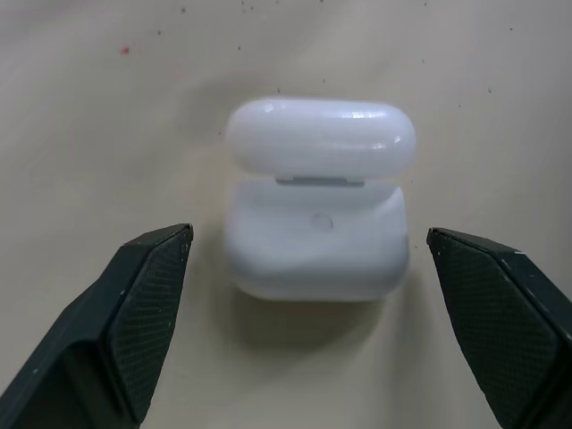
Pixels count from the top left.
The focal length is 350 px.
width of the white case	4.9 cm
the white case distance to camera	9.4 cm
